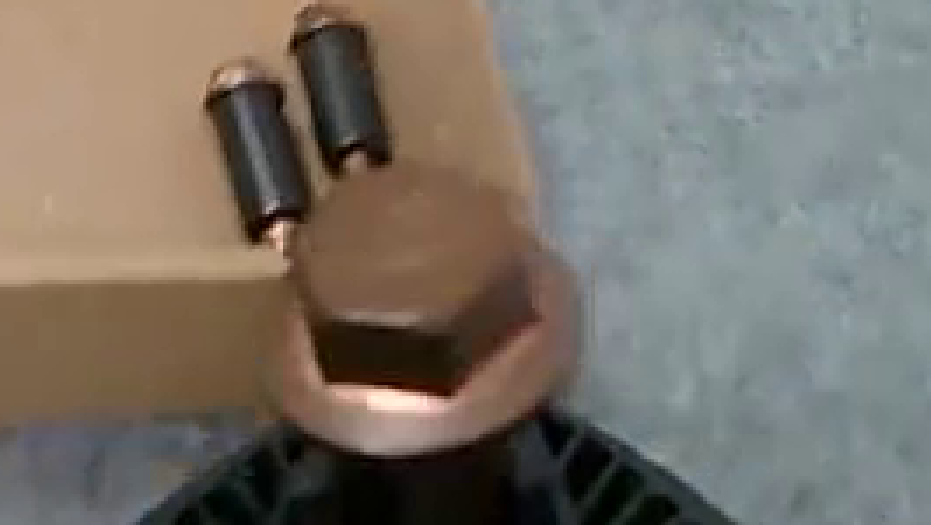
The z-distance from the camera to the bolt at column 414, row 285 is 11.2cm.
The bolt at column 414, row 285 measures 1.7cm across.
